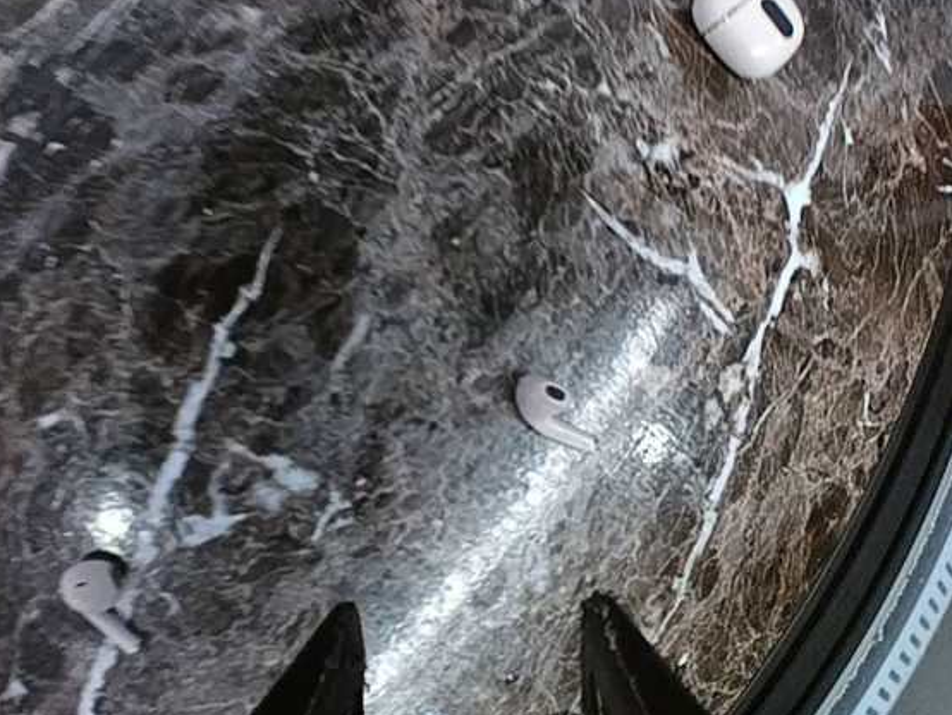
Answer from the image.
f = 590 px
For alignment with the small whitish earbud located at x=538, y=397, is a rightward move of the end effector required?
(A) Yes
(B) No
Answer:
A
Please report the left/right offset of the white earbud located at x=88, y=585 from the gripper.
(A) 104 millimetres to the right
(B) 104 millimetres to the left
Answer:
B
Compute the depth of the white earbud located at x=88, y=585 in camera coordinates.
(A) 352 millimetres
(B) 211 millimetres
(C) 76 millimetres
(D) 126 millimetres
Answer:
D
How far forward must the end effector still travel before its fingertips come level with the small whitish earbud located at x=538, y=397?
(A) 189 millimetres
(B) 86 millimetres
(C) 128 millimetres
(D) 58 millimetres
Answer:
B
